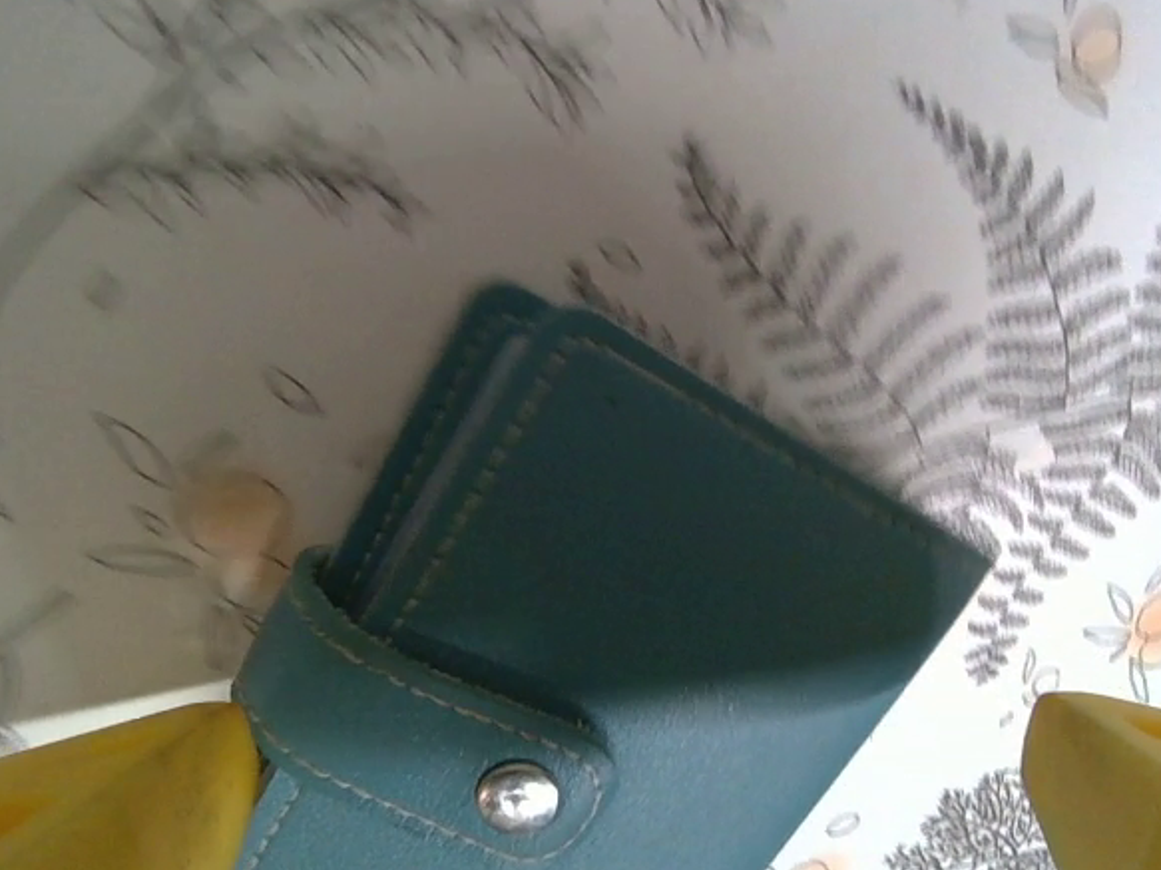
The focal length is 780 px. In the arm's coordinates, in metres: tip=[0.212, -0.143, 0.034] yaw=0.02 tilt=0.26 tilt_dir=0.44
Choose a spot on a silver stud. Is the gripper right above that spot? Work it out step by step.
Silver stud: at (520, 795)
Where the gripper would land: (632, 715)
Gap right in the image: about -0.015 m
Gap up in the image: about -0.005 m
Image right, in the arm's axes = (cos(yaw), sin(yaw)) = (cos(0.02), sin(0.02)) = (1.000, 0.020)
Image up, in the arm's axes = (-sin(yaw), cos(yaw)) = (-0.020, 1.000)
Move = gap right * image right + gap up * image up = -0.015 * (1.000, 0.020) + (-0.005) * (-0.020, 1.000) = (-0.015, -0.005) m
Goal = tip + move = (0.212, -0.143) + (-0.015, -0.005) = (0.197, -0.148) m
Length of the move = sqrt((-0.015)^2 + (-0.005)^2) = 0.016 m
Lined up (within 0.02 m)? 0.016 < 0.02, so yes
